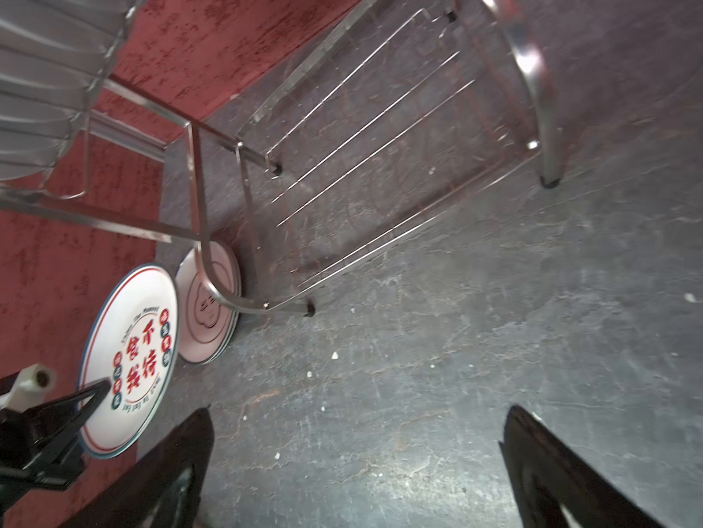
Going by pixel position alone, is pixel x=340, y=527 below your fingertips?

yes

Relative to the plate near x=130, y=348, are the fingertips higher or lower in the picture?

lower

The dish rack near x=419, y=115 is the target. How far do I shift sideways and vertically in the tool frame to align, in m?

0.077 metres to the right / 0.073 metres up

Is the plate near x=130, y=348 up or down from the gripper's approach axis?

down

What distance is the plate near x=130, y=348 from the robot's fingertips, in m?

about 0.386 metres

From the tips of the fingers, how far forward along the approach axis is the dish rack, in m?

about 0.337 metres

